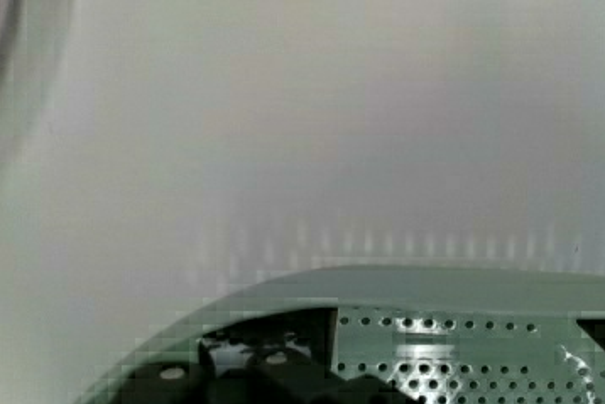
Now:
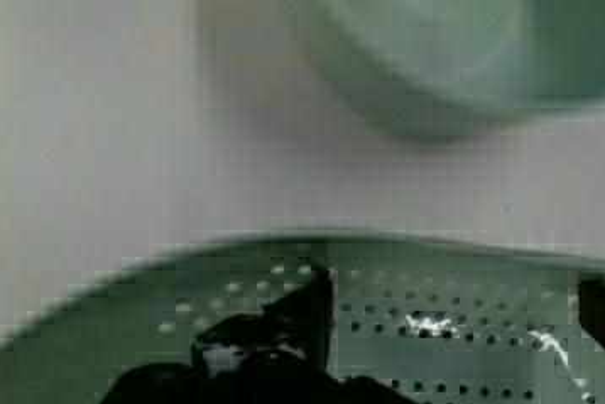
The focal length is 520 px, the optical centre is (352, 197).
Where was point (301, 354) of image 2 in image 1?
on the gripper
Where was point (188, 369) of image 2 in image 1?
on the gripper
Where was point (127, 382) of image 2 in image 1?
on the gripper
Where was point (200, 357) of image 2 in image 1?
on the gripper
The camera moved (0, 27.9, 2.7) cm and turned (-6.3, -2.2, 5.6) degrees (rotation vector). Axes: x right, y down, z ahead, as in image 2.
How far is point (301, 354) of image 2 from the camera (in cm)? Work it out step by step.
In image 1: it moves with the camera, so can't triangulate
Estimated depth: about 10.9 cm
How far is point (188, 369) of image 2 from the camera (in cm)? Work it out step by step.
In image 1: it moves with the camera, so can't triangulate
Estimated depth: about 9.7 cm
